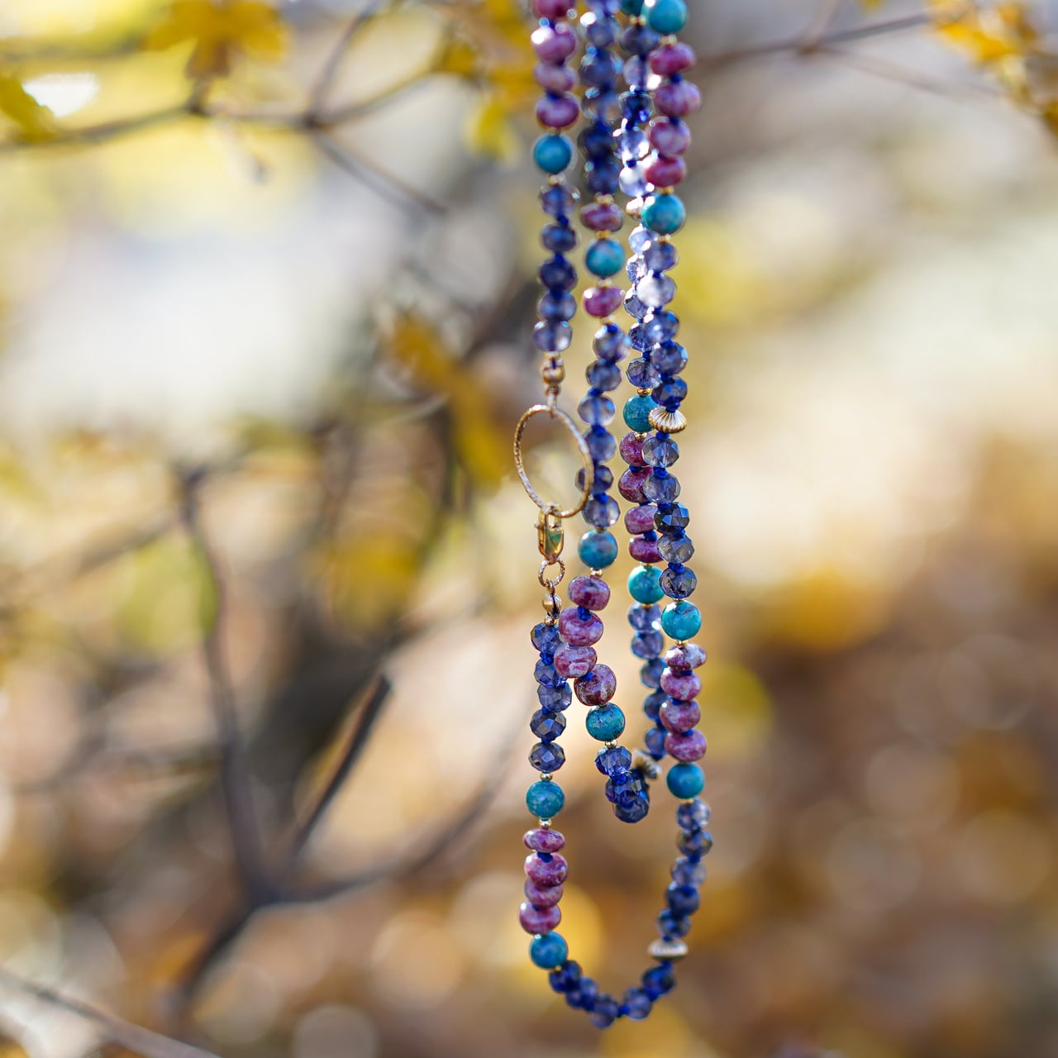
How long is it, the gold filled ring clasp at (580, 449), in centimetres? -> 1.6 centimetres
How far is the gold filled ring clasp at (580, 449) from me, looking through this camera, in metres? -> 0.202 metres
